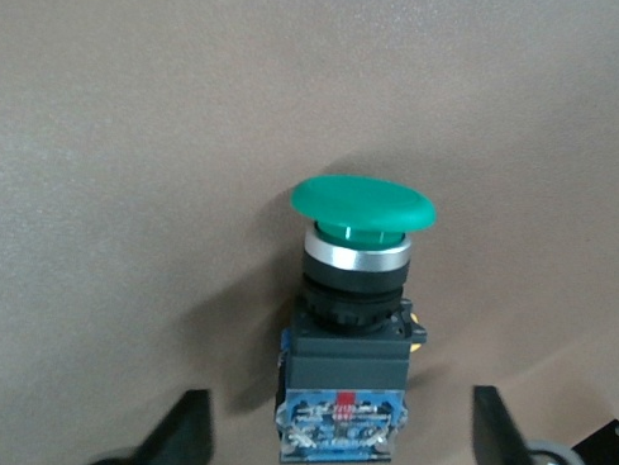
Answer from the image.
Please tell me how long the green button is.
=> approximately 37 millimeters
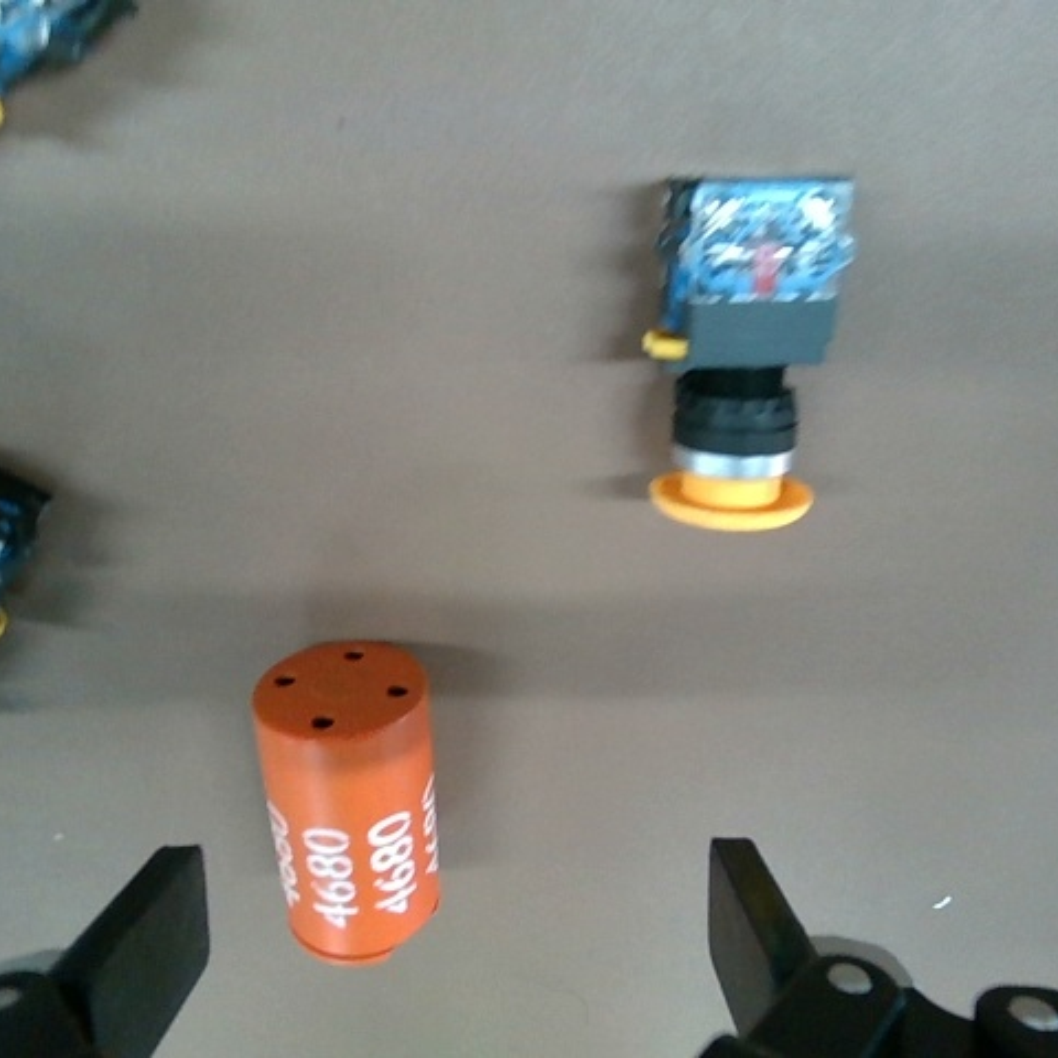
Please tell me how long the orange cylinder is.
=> approximately 90 millimeters
